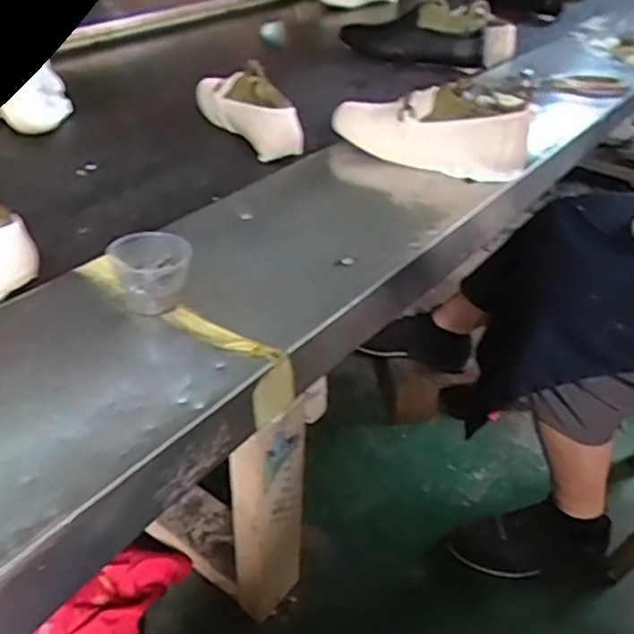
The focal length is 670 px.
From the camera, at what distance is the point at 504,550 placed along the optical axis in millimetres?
1141

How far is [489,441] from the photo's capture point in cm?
140.2

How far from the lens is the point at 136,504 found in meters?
0.43

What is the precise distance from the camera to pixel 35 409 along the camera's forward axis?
1.531 feet

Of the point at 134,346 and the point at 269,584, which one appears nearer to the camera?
the point at 134,346

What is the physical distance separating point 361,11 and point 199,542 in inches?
52.06

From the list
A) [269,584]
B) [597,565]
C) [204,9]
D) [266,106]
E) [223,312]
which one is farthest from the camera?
[204,9]

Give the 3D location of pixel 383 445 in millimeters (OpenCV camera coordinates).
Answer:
(135, 260, 1354)

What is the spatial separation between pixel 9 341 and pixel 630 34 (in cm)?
129.0

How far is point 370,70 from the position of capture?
1217 millimetres

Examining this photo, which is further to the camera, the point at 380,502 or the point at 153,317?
the point at 380,502

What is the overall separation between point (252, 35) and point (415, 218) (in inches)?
52.91

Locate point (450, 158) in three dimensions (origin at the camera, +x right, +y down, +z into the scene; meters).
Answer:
(0.160, -0.189, 0.801)

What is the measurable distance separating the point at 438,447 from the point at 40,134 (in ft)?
3.06

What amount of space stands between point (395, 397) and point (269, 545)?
0.60 meters

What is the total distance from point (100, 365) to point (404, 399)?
3.241 feet

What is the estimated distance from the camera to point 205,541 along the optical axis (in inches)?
41.63

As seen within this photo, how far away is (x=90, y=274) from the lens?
598 mm

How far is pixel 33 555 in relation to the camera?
37.9 cm

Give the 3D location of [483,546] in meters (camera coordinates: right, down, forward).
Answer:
(0.284, 0.393, 1.145)

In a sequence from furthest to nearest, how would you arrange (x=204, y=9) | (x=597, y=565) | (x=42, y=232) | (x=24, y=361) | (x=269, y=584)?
(x=204, y=9)
(x=597, y=565)
(x=269, y=584)
(x=42, y=232)
(x=24, y=361)

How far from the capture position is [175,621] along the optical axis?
1.04 meters

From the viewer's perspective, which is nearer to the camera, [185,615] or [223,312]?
[223,312]
